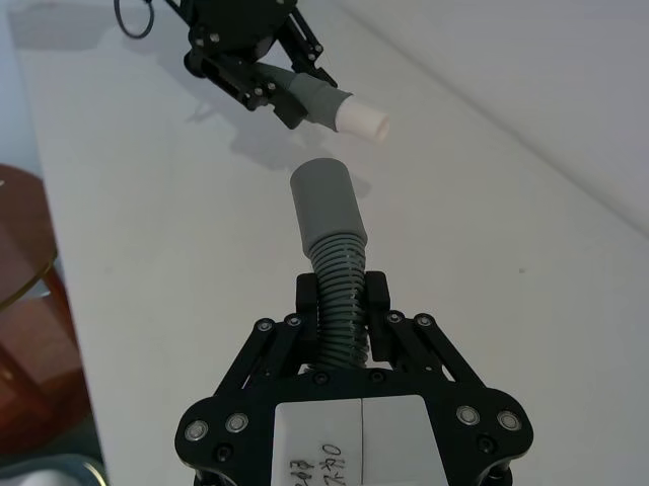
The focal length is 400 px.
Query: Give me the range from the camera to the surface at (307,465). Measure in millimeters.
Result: 94 mm
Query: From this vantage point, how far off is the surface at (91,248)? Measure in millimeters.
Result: 309 mm
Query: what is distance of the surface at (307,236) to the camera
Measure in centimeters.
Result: 17 cm
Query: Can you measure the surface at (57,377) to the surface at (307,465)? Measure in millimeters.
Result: 855 mm
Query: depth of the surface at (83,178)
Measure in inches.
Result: 14 in
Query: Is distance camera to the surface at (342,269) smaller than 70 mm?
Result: no
